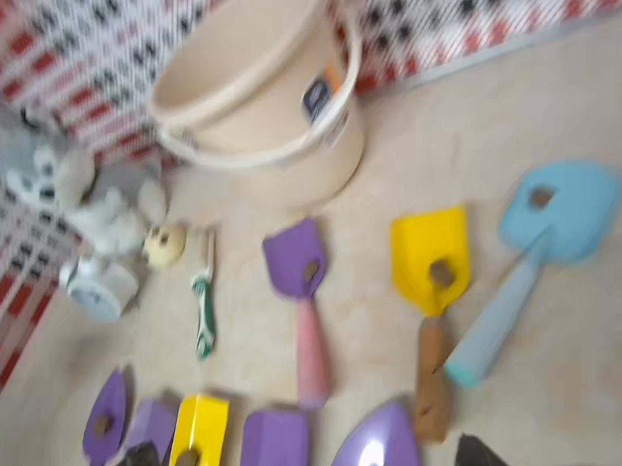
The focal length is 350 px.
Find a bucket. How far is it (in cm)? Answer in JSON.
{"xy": [254, 107], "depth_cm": 31.0}
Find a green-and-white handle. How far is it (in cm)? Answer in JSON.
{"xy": [202, 285], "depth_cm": 46.6}
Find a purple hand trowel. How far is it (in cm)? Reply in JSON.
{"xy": [277, 429], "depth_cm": 30.9}
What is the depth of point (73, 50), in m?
0.56
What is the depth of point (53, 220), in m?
0.75
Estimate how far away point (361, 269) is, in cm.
36.4
